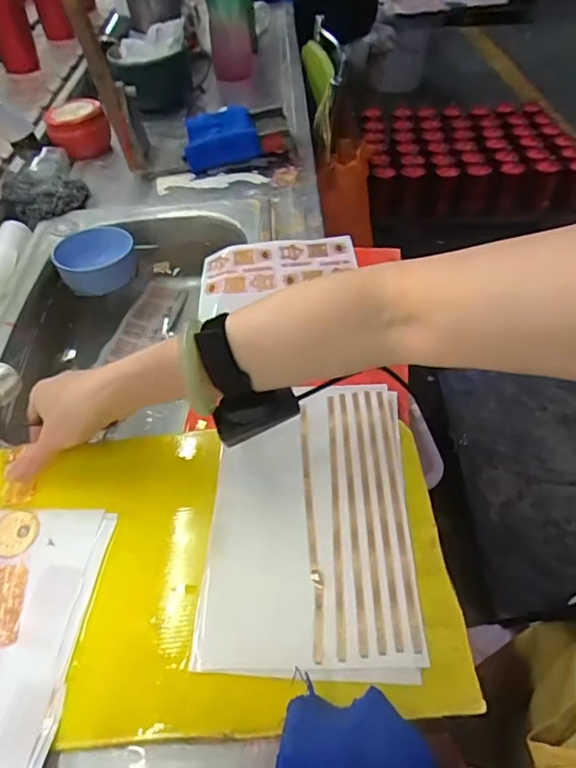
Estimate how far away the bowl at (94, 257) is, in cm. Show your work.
Opposite edges: (52, 259), (136, 259)
Physical size ≈ 12.3 cm
Apparent size = 136 - 52 = 84 px
Focal length ≈ 520 px
Depth = focal length · physical size / apparent size = 520 · 12.3 / 84 = 76.1 cm
